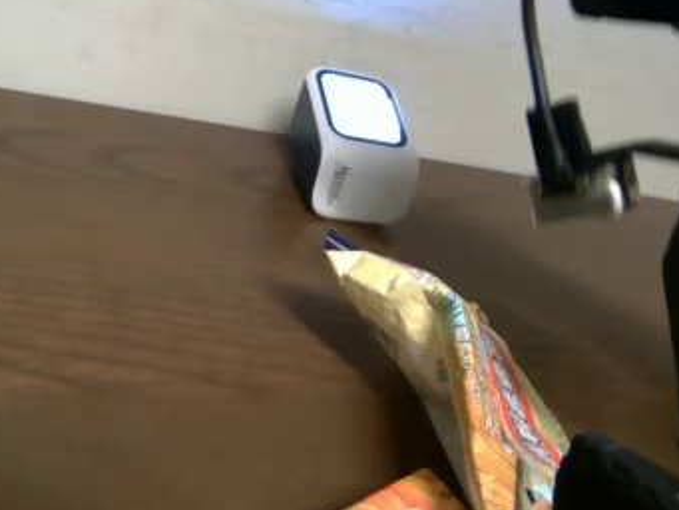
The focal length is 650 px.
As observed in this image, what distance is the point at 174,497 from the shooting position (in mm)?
276

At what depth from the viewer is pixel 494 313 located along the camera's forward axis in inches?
19.71

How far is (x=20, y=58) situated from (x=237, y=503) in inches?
17.04

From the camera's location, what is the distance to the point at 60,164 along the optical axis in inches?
18.17

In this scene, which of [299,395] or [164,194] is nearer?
[299,395]

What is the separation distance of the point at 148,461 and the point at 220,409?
5.0 cm

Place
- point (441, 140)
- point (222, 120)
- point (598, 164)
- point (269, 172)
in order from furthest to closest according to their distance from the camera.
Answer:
1. point (441, 140)
2. point (222, 120)
3. point (269, 172)
4. point (598, 164)

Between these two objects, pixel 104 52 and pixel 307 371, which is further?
pixel 104 52

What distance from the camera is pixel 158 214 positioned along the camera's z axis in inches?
17.80

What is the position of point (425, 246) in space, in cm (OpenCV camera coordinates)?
(6.8, -0.8, 55.0)

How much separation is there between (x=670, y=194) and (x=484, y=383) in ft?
2.21

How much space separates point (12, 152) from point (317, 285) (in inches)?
9.75

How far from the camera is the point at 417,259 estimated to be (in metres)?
0.53

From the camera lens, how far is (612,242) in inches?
27.36

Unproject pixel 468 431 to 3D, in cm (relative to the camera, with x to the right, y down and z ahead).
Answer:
(5.1, 7.1, 27.4)

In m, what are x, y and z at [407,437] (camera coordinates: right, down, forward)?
(0.035, 0.098, 0.360)

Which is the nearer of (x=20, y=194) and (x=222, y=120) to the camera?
(x=20, y=194)

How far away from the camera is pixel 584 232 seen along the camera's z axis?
0.69 metres

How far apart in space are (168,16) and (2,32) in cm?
14.1

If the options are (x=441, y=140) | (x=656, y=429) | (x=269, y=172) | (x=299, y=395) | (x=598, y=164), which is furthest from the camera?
(x=441, y=140)

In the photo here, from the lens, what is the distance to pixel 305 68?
61.1cm

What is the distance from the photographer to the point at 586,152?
288 millimetres

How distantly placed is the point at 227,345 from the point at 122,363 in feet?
0.21
